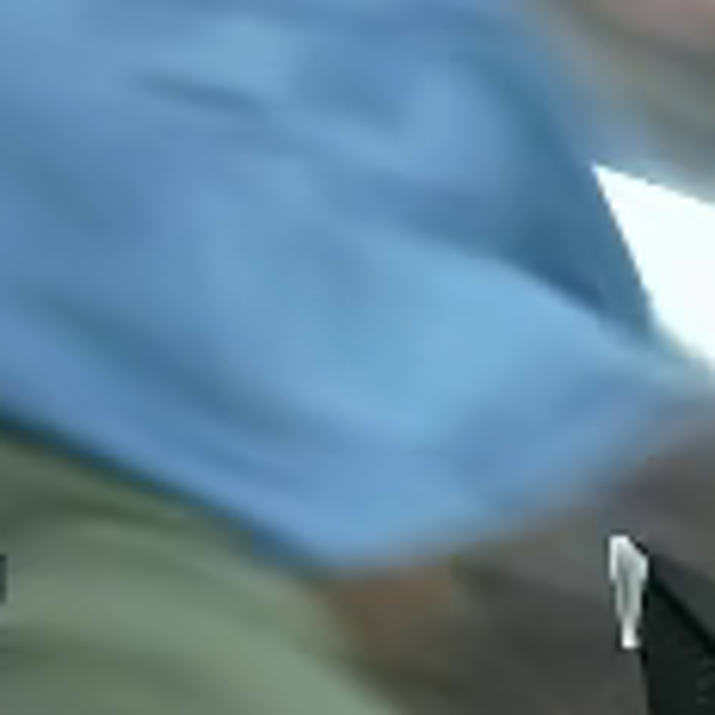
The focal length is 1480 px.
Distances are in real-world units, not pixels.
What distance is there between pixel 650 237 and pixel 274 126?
11.2 centimetres

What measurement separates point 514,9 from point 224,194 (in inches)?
3.83

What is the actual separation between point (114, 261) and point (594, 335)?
13.5cm

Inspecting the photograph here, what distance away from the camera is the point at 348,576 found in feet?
1.30

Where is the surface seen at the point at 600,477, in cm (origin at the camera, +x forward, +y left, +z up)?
(41.9, -6.8, -3.4)

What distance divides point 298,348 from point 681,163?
4.88 inches

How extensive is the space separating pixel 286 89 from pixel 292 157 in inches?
0.71

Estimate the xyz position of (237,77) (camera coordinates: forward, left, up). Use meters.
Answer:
(0.391, 0.032, 0.074)

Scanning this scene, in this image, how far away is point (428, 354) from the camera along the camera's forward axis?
404mm

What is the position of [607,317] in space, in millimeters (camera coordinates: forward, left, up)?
(418, -70, 11)

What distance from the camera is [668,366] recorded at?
0.42 m

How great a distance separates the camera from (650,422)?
1.384 ft

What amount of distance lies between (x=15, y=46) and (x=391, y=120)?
0.331ft

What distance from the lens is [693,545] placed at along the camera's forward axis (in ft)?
1.39

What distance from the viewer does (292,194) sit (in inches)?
15.53

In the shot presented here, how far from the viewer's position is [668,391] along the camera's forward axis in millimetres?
423

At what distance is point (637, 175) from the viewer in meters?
0.42

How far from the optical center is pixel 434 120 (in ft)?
1.33
